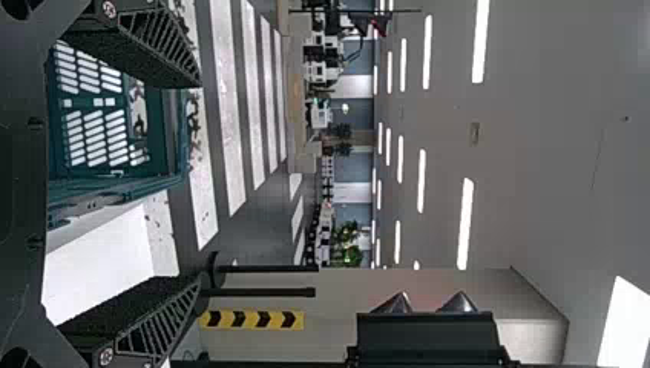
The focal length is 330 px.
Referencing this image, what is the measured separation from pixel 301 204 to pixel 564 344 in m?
6.46

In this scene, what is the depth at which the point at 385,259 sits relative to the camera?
34.410 feet

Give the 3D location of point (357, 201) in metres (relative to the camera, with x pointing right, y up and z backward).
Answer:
(1.307, -0.768, -13.299)

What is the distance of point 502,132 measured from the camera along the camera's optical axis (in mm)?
3262

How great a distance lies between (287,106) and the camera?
6.47 m

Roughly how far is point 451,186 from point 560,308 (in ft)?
8.14

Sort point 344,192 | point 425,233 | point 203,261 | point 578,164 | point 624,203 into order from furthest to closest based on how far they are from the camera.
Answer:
1. point 344,192
2. point 425,233
3. point 203,261
4. point 578,164
5. point 624,203

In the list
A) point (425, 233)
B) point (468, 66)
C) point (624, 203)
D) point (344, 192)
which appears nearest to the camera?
point (624, 203)

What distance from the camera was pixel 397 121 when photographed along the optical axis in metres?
8.76

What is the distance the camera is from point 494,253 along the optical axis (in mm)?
3447

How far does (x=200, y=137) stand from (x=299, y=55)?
517.4 centimetres

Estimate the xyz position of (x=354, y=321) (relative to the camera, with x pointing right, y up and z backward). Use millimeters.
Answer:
(218, -1021, -2435)

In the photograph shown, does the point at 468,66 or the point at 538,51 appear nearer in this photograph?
the point at 538,51

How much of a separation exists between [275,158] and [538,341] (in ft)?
13.32

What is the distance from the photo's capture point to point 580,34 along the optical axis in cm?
219.6

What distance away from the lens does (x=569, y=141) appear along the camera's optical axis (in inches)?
90.62

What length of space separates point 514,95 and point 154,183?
11.099 ft

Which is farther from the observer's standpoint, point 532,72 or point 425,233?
point 425,233

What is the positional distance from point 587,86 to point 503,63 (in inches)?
48.61

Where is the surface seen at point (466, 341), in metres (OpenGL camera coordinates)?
(0.715, -0.803, -1.667)

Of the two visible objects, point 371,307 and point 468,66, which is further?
point 468,66

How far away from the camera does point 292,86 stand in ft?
21.98

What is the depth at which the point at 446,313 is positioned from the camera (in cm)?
171.7
